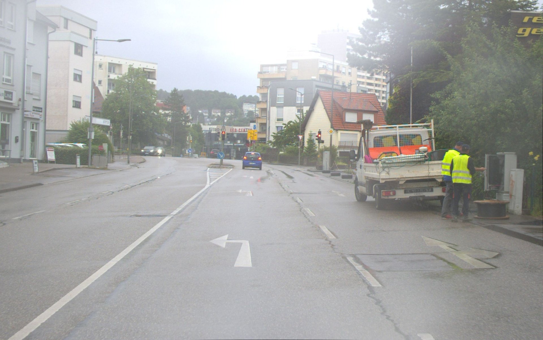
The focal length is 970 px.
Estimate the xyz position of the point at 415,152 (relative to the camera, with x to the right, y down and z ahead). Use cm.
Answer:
(406, -39, 2703)

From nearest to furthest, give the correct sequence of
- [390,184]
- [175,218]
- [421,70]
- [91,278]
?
[91,278]
[175,218]
[390,184]
[421,70]

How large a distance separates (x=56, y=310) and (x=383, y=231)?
10.6 meters

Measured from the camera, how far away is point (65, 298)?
1002 centimetres

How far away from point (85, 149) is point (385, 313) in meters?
62.0

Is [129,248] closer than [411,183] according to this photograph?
Yes

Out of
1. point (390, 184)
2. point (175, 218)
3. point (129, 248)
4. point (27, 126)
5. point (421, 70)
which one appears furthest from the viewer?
point (27, 126)

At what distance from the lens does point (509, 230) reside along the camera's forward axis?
18.5m

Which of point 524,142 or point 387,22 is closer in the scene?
point 524,142

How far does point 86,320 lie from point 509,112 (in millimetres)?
17240

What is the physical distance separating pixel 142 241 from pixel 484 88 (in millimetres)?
17078

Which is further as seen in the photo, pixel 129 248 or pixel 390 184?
pixel 390 184

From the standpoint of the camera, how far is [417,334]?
27.1 ft

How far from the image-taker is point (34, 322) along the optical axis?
863 centimetres

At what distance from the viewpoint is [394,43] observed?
161ft

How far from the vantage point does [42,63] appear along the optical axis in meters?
59.7

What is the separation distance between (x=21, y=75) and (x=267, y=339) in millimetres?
48360

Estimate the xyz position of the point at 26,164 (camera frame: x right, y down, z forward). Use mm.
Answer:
(-12962, -91, 51691)

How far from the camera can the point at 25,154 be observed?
179 ft

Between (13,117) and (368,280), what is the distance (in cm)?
4425

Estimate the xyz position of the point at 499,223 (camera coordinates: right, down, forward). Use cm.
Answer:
(492, 120, 2073)

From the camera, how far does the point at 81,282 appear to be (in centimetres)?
1141

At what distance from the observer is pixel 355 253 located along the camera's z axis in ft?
48.3
